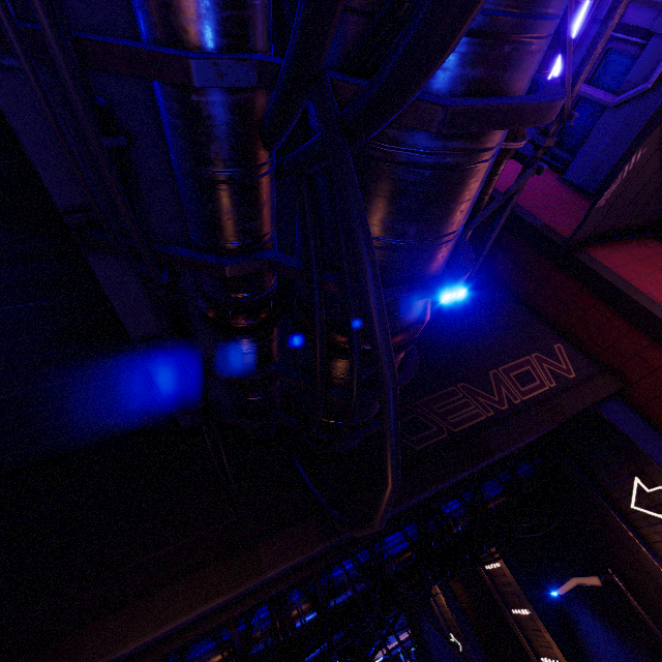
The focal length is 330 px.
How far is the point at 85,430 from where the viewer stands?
6.17 m

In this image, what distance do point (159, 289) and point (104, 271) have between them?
1.44 metres

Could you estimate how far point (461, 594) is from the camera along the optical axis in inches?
754

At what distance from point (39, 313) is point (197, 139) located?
3.40 m

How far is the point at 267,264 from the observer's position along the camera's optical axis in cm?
324

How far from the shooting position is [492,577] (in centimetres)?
1505

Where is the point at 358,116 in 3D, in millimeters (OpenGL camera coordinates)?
(139, 1086, -1675)

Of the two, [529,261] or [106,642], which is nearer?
[106,642]

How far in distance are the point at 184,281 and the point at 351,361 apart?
2596 mm

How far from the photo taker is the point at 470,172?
2.50 metres

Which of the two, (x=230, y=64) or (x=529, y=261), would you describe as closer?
(x=230, y=64)

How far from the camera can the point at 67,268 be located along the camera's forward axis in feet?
12.7

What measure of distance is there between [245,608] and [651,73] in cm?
1756

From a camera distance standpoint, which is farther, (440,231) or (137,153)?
(137,153)

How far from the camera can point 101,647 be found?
4.61 m

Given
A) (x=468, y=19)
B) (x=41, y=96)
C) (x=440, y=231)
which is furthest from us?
(x=440, y=231)

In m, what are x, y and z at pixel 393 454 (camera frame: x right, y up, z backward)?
(0.42, -0.82, -2.20)

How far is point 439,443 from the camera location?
7180 millimetres

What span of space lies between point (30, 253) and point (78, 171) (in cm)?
281

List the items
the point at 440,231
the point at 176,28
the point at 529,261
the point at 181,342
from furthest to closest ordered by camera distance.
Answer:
the point at 529,261, the point at 181,342, the point at 440,231, the point at 176,28

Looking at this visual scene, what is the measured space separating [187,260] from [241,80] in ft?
5.14

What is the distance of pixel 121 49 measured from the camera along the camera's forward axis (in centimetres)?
193

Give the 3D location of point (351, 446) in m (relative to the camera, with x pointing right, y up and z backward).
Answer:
(0.40, -2.29, -6.56)
